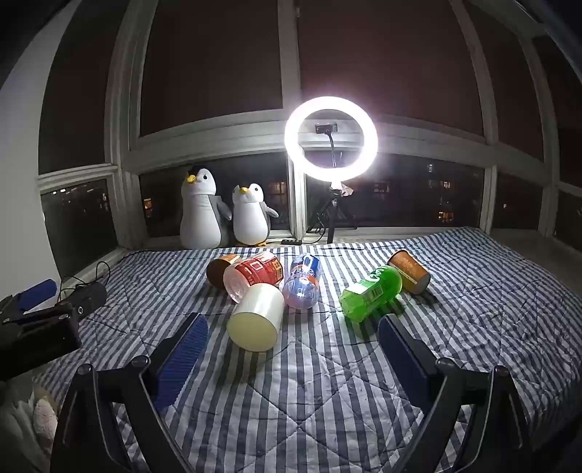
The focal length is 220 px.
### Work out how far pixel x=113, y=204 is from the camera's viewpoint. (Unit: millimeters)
707

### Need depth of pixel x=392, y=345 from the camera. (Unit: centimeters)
8.7

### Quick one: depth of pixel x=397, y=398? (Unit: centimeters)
20.9

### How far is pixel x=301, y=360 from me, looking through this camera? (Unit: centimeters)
29.2

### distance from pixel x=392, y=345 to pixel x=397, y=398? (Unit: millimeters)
202

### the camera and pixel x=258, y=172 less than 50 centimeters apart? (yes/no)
No.

